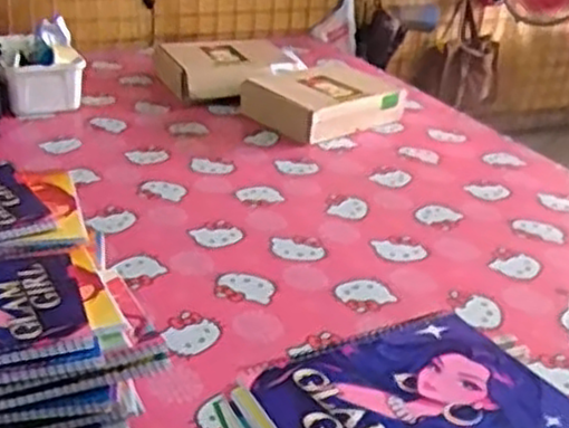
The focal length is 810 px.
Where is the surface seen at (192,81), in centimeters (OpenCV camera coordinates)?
(-19.2, -27.6, 168.1)

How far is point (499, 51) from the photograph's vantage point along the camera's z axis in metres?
2.620

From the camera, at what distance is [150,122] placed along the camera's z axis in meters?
1.616

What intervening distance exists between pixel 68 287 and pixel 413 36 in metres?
1.988

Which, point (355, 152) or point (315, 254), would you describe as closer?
point (315, 254)

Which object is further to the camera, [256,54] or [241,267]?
[256,54]

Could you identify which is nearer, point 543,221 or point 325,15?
point 543,221

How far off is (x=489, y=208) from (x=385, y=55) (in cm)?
102.7

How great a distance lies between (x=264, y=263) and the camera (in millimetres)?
1168

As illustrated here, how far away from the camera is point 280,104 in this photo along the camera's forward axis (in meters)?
1.623

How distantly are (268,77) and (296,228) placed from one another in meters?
0.566

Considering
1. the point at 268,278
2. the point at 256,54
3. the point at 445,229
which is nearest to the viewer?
the point at 268,278

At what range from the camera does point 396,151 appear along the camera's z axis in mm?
1578

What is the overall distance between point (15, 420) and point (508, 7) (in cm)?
227.2

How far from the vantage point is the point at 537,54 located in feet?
8.821

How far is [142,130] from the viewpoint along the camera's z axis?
1561mm

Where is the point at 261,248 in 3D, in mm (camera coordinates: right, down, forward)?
(-35, 52, 1197)

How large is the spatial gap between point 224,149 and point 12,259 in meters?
0.852

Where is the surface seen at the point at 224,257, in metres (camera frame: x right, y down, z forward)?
(-0.087, 0.063, 1.167)

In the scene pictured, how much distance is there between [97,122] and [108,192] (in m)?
0.316

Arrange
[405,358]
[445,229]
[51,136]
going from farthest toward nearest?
[51,136]
[445,229]
[405,358]

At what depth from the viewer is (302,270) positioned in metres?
1.147

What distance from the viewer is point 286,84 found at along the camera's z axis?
1.690m
